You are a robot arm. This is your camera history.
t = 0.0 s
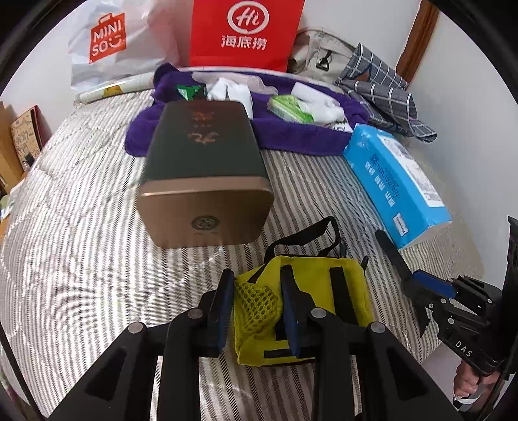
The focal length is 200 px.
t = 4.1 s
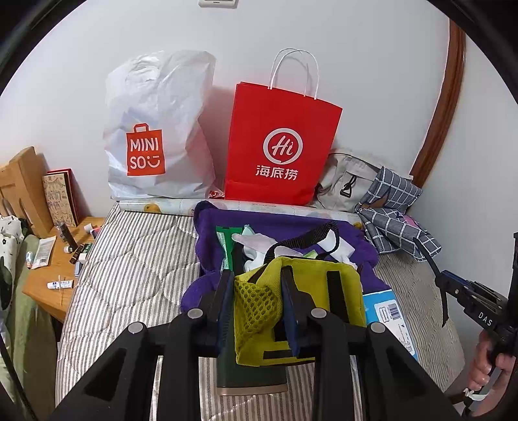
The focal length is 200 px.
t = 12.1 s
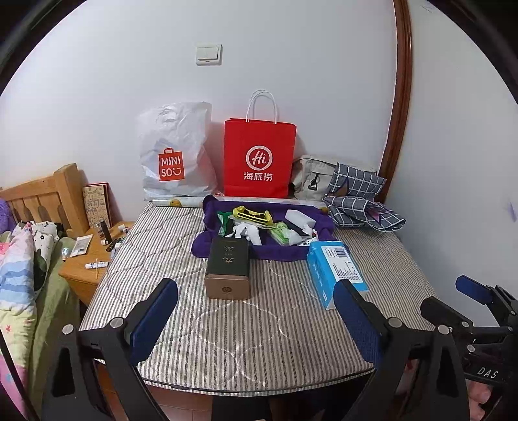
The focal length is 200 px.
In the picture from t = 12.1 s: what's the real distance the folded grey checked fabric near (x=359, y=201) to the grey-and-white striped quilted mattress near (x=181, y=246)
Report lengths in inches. 20.0 inches.
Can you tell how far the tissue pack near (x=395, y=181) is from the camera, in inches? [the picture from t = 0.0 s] 6.7 inches.
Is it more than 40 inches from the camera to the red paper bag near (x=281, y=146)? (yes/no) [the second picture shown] No.
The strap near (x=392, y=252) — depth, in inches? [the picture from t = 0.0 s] 6.8 inches.
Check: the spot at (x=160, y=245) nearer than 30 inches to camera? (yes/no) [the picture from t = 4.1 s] Yes.
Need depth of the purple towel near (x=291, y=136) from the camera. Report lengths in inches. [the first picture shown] 8.3 inches.
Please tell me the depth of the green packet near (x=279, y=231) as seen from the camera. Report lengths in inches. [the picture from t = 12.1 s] 20.3 inches.
